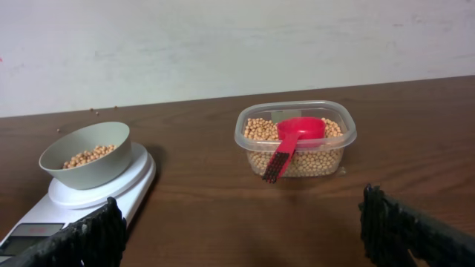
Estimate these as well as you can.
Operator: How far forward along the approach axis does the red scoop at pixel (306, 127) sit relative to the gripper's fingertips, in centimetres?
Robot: 23.6 centimetres
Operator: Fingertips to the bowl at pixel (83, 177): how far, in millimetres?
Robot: 283 millimetres
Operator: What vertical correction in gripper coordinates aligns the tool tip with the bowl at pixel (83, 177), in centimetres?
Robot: down by 10.7 centimetres
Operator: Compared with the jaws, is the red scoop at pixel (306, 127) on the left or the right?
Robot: right
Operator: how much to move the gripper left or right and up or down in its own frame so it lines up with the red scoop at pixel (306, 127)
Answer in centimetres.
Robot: right by 9.7 centimetres, down by 6.1 centimetres
